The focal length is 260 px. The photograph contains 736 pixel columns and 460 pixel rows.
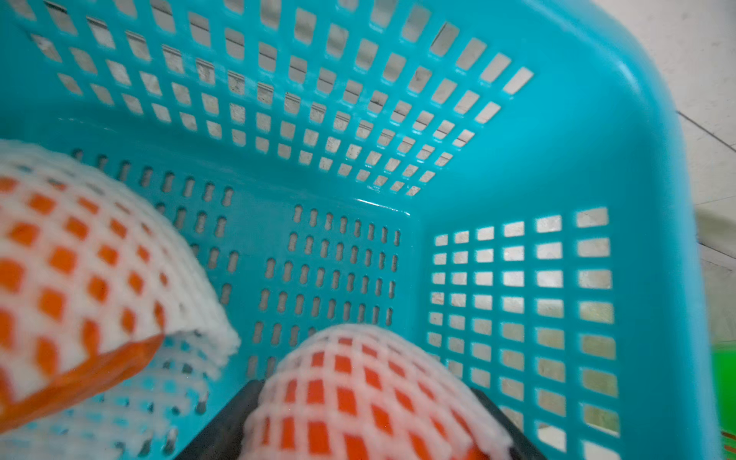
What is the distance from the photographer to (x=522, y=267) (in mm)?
109

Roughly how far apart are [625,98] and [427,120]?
0.061 meters

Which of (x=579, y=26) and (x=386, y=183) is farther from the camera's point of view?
(x=386, y=183)

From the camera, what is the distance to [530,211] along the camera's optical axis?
4.29 inches

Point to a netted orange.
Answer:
[350, 370]

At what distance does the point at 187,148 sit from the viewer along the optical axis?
12.4 centimetres

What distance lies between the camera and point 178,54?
0.302 ft

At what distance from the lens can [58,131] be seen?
0.111m

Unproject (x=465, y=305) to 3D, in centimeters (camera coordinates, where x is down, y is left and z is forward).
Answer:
(3.1, -5.5, 13.0)

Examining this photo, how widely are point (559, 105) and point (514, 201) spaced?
38mm

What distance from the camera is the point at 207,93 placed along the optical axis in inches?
4.03

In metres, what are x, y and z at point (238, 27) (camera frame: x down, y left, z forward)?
(-0.063, 0.037, 0.080)

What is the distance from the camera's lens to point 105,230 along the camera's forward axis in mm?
72

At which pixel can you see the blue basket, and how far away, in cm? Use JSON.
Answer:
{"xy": [637, 159], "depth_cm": 8.1}

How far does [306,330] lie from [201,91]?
0.360 ft

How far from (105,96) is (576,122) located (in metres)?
0.182

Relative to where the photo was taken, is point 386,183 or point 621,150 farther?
point 386,183

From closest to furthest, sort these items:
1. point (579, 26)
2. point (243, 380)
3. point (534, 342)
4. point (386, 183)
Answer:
1. point (579, 26)
2. point (534, 342)
3. point (243, 380)
4. point (386, 183)

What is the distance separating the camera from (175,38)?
0.084 meters
